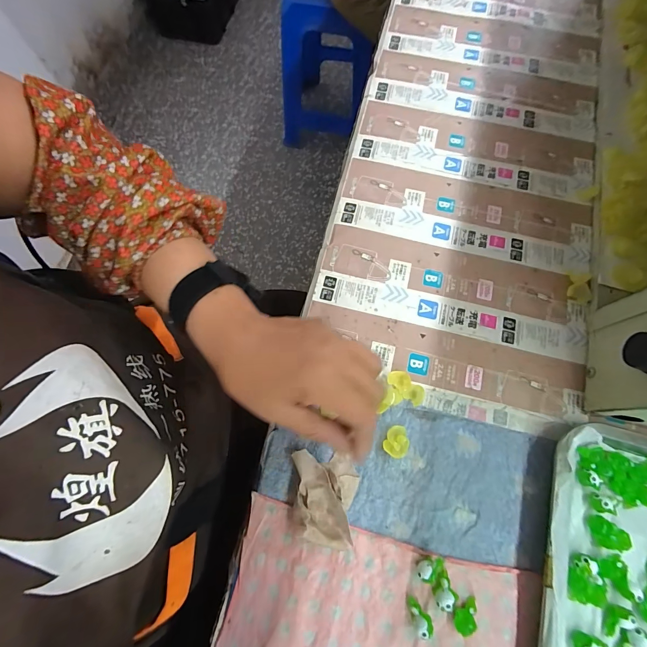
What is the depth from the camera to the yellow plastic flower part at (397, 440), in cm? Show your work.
Opposite edges: (395, 425), (395, 459)
True size across the line of sight ≈ 3.1 cm
Apparent size = 459 − 425 = 34 px
Focal length ≈ 340 px
Depth = focal length × true size / apparent size = 340 × 3.1 / 34 = 31.0 cm
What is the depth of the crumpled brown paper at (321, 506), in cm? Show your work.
Opposite edges: (334, 454), (334, 549)
True size across the line of sight ≈ 8.1 cm
Apparent size = 549 − 454 = 95 px
Depth = focal length × true size / apparent size = 340 × 8.1 / 95 = 29.0 cm
